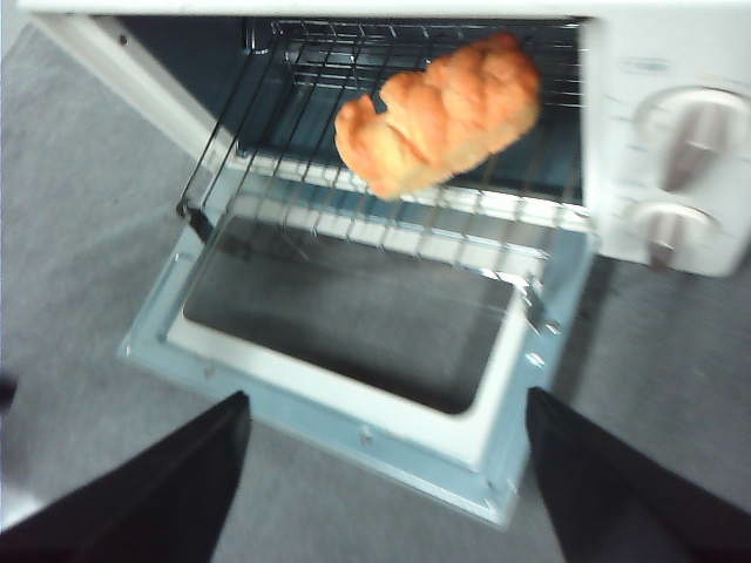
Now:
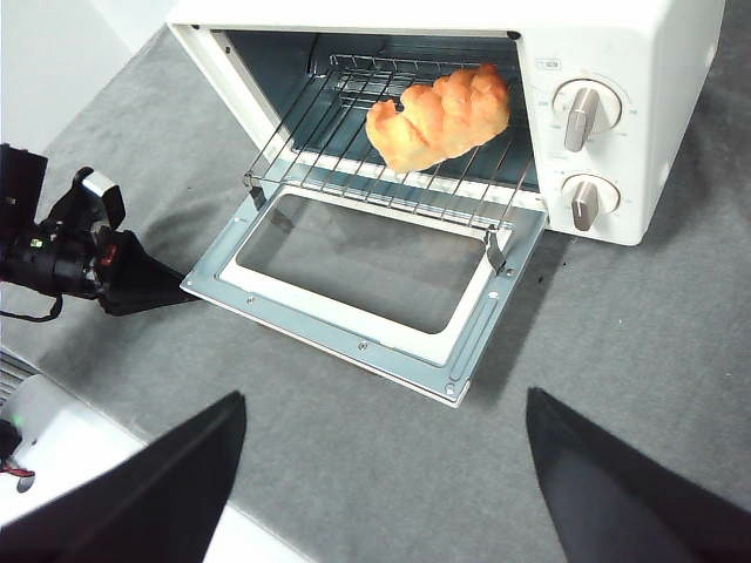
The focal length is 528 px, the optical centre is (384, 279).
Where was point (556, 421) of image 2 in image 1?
on the gripper
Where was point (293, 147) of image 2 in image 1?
[240, 148]
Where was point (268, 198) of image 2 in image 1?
[215, 225]
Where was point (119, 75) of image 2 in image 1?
[15, 54]
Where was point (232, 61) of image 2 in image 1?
[133, 53]
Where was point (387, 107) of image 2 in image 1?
[363, 108]
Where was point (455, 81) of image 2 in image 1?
[461, 67]
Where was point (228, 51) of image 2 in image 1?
[124, 40]
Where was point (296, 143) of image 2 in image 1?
[243, 143]
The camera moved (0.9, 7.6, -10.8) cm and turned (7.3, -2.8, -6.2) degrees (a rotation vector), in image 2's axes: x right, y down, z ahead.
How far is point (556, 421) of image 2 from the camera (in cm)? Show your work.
In image 1: it moves with the camera, so can't triangulate
Depth by eye ≈ 10.2 cm
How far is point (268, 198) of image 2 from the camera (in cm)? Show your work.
In image 1: (215, 225)
Lens distortion: small
With the camera's turn undone = (215, 225) rotated by (-7.3, 2.8, 6.2) degrees = (247, 276)
Shift in y = 276 - 198 = 78 px
Pixels from centre = 276 - 279 = -3 px
Depth = (focal length * move down - pixels from centre * move ahead) / shift = (528 * 7.6 - (-3) * (-10.8)) / 78 = (4012.8 - 32.4) / 78 = 3980.4 / 78 = 51.0 cm
